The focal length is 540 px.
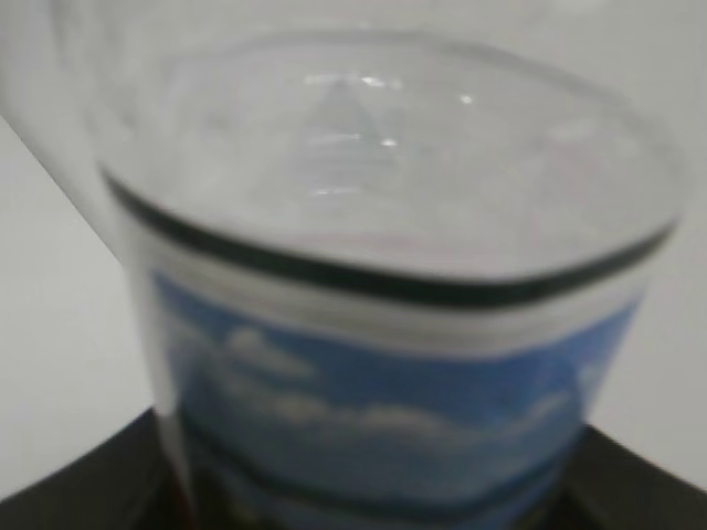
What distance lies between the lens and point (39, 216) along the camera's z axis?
57.2cm

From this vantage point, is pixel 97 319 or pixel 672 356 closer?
pixel 672 356

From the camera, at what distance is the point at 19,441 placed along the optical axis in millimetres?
352

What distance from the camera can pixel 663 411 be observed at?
0.956ft

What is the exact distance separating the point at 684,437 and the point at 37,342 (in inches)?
17.68

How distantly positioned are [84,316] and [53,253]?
0.097 metres

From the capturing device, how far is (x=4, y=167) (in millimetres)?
590

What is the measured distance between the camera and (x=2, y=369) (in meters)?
0.396

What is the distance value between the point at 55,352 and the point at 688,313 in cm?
43.8

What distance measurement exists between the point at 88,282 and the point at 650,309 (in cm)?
47.4

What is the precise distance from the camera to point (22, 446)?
1.146 ft

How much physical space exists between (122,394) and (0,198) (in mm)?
295

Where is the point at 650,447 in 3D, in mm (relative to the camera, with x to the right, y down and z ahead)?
(159, 110, 296)

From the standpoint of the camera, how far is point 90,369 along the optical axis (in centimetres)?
43.3

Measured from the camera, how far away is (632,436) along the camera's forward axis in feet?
0.987

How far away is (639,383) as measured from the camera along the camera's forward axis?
0.978 feet

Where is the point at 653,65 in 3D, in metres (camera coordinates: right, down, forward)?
(0.156, -0.094, 0.286)

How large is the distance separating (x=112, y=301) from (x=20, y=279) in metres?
0.077

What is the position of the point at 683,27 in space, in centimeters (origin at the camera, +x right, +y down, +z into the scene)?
(16.3, -10.9, 27.2)
